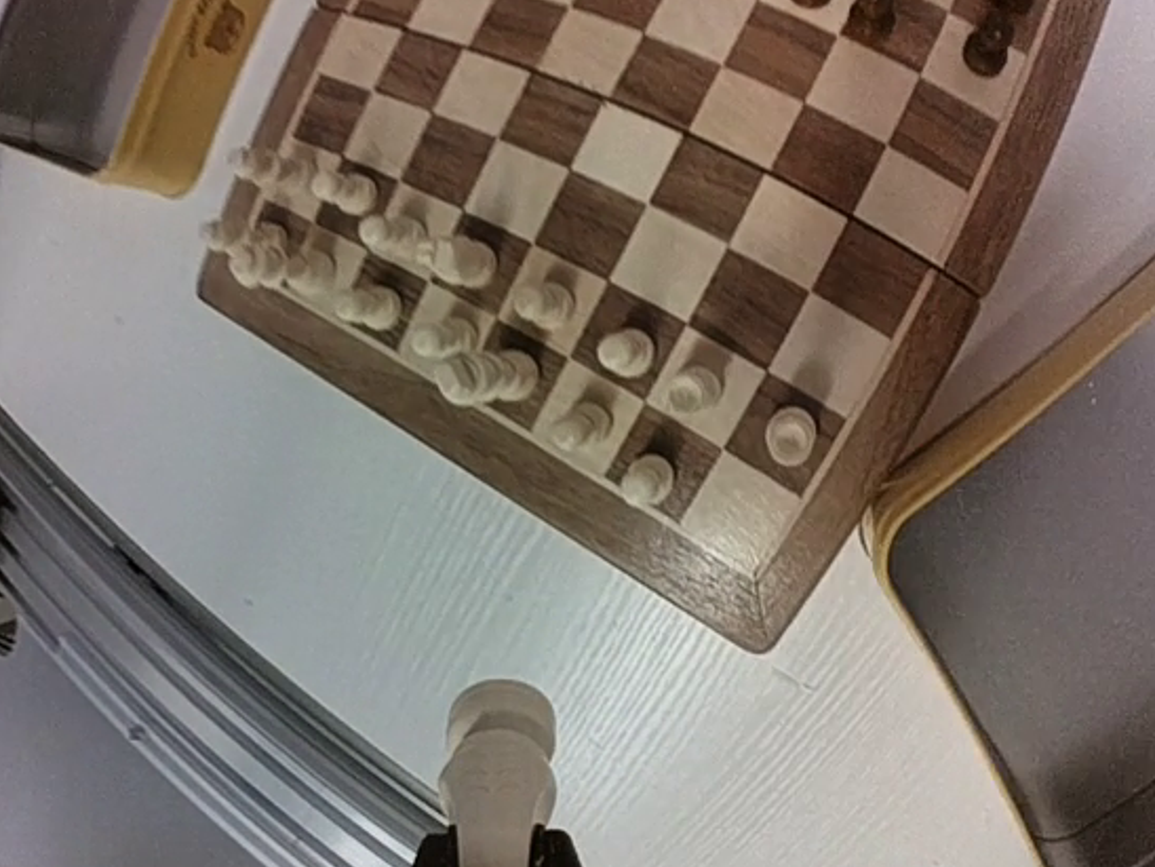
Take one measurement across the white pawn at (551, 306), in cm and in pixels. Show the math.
True size ≈ 2.1 cm
Edges: (515, 306), (574, 306)
Apparent size = 574 - 515 = 59 px
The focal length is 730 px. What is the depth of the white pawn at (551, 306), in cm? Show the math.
Depth = focal length × true size / apparent size = 730 × 2.1 / 59 = 26.0 cm
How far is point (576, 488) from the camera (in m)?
0.255
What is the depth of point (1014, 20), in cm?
16.6
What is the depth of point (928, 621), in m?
0.235
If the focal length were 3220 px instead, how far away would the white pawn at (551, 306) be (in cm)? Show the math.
Depth = focal length × true size / apparent size = 3220 × 2.1 / 59 = 114.6 cm
